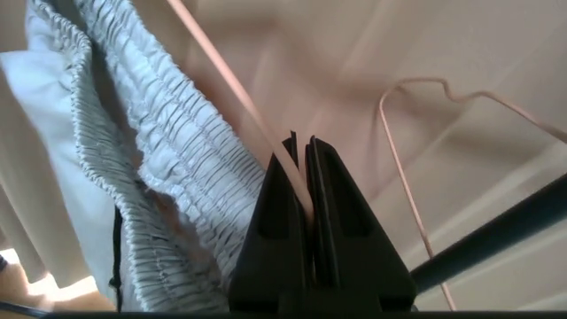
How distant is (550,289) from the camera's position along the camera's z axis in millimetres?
612

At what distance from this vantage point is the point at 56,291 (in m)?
0.78

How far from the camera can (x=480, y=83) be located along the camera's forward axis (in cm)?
31.5

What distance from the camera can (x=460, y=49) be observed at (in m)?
0.29

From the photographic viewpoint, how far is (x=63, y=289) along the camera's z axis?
0.80 meters

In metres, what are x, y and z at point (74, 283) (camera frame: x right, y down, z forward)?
(-0.590, 0.352, 0.802)

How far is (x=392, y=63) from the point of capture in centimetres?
29.8

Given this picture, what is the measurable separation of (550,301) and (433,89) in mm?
685

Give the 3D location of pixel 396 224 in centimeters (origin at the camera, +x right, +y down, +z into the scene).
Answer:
(20.7, 11.8, 51.9)

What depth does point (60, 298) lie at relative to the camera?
77.7cm

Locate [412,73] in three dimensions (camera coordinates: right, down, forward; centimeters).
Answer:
(14.0, -9.2, 30.7)

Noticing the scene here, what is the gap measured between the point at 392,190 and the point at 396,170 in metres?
0.04

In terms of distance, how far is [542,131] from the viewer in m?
0.36

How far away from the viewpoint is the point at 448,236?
53.0 cm
